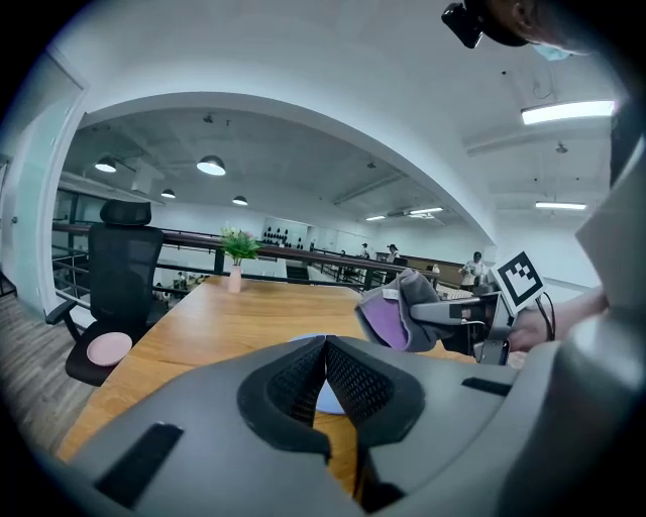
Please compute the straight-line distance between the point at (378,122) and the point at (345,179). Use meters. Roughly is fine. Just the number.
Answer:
2.84
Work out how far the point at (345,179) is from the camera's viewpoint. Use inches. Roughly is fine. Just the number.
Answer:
155
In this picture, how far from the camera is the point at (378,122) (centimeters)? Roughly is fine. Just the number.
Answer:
121
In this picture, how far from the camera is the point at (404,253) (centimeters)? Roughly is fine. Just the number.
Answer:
510
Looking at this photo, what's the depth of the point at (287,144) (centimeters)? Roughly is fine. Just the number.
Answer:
280
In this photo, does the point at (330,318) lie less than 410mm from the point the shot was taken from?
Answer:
No
